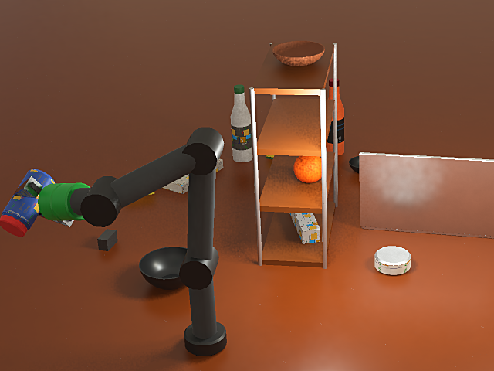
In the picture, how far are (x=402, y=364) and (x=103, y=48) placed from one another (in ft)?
7.664

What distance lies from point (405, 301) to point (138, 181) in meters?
0.725

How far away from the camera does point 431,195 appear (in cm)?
226.5

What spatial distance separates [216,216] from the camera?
2.470 m

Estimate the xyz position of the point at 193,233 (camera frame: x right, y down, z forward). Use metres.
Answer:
(-0.106, 0.094, 1.811)

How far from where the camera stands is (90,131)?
9.933ft

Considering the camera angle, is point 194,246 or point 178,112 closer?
point 194,246

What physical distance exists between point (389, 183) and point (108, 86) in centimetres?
146.1

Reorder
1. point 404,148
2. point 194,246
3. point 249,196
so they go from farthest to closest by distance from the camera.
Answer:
1. point 404,148
2. point 249,196
3. point 194,246

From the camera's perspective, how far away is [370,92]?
3219 mm

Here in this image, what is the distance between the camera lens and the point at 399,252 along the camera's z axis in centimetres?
219.1

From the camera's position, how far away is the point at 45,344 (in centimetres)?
199.2

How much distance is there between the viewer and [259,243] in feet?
7.236

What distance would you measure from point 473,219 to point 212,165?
0.844 m

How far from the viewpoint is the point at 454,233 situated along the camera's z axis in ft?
7.586

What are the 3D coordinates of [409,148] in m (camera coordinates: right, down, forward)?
(0.493, -0.111, 2.789)

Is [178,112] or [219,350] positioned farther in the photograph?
[178,112]
